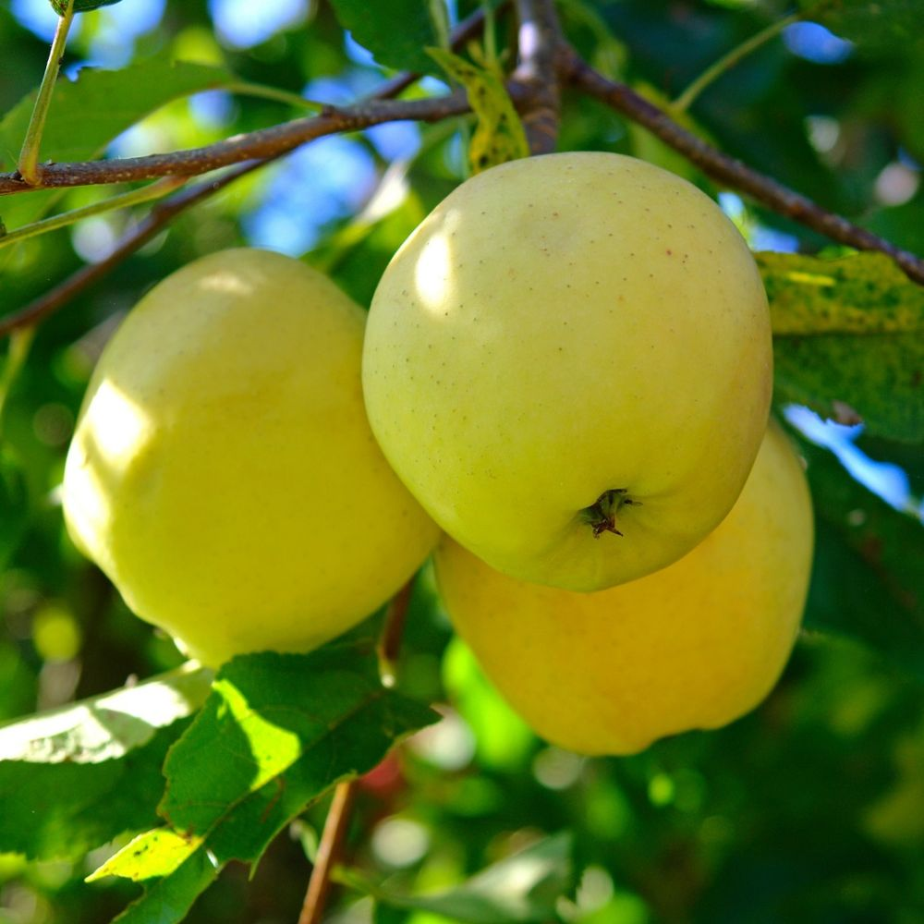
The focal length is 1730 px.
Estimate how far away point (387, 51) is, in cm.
36.2
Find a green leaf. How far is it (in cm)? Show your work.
Position in the image: (281, 742)
Opposite edges: (166, 818), (377, 677)
Size in pixels = √((377 - 166)² + (818 - 677)²) = 254 px
True size ≈ 4.8 cm
Distance from the camera = focal length × true size / size in pixels = 1730 × 4.8 / 254 = 32.7 cm
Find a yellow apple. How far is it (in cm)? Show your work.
Position in the image: (570, 367)
Opposite edges: (566, 156), (577, 589)
Size in pixels = √((577 - 566)² + (589 - 156)²) = 433 px
True size ≈ 7.0 cm
Distance from the camera = focal length × true size / size in pixels = 1730 × 7.0 / 433 = 28.0 cm
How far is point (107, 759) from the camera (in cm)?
35.1
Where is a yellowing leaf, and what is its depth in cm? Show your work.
Position in the image: (488, 112)
Opposite edges: (440, 48), (509, 160)
Size in pixels = √((509 - 440)² + (160 - 48)²) = 132 px
True size ≈ 2.5 cm
Distance from the camera = focal length × true size / size in pixels = 1730 × 2.5 / 132 = 32.8 cm
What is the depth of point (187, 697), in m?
0.359
